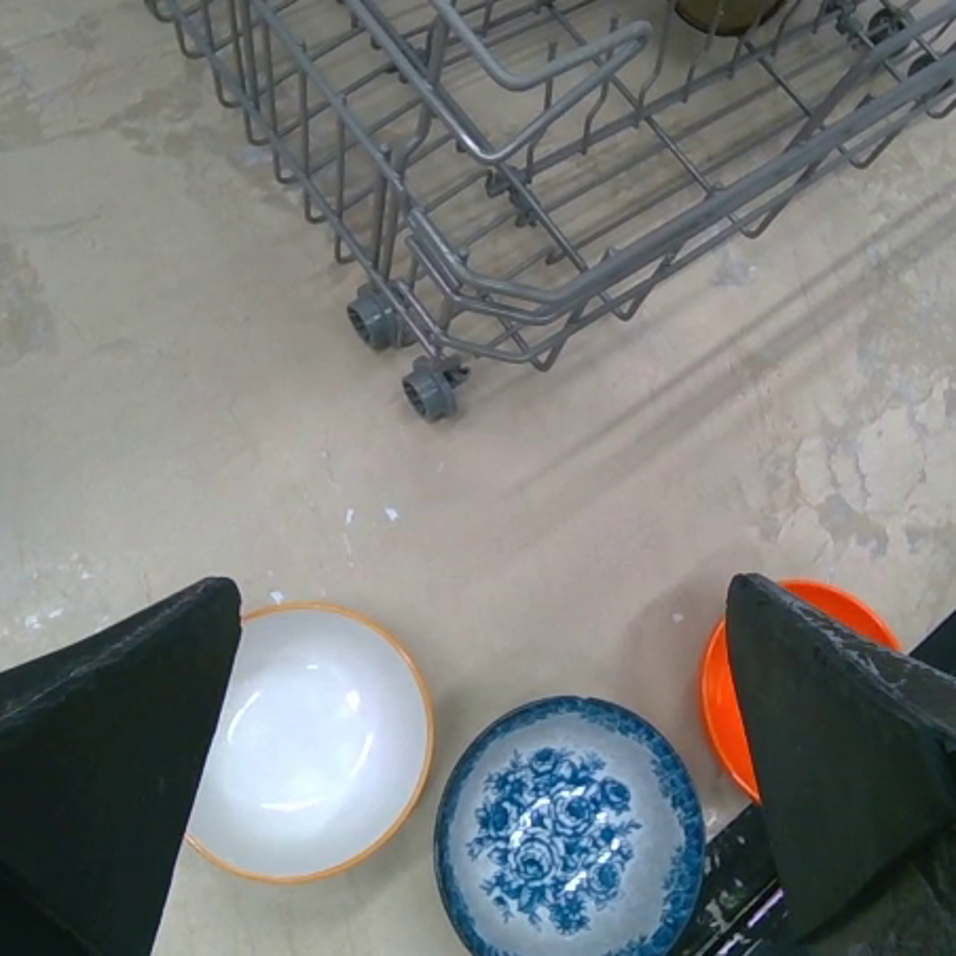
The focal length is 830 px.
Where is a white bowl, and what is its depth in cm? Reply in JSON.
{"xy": [320, 749], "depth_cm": 37.6}
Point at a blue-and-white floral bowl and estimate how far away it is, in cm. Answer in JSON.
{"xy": [570, 823], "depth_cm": 39.4}
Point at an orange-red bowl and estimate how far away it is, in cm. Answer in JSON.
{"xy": [724, 728], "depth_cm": 39.7}
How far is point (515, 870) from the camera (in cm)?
38.1
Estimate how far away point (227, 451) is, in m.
0.43
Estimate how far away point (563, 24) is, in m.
0.57
